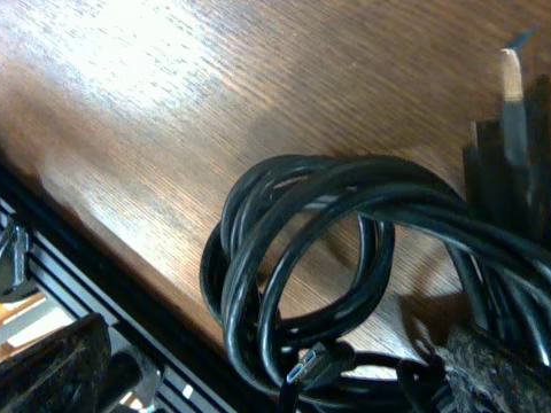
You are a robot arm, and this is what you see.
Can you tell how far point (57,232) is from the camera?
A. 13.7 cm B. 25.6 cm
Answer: B
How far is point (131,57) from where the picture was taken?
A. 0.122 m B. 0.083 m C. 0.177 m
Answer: C
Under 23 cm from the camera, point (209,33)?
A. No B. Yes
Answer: B
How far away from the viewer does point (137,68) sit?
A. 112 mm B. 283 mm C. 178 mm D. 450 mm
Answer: C
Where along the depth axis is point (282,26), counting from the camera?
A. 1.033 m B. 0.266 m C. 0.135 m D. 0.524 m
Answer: C
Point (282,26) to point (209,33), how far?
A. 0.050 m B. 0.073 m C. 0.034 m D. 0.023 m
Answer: C
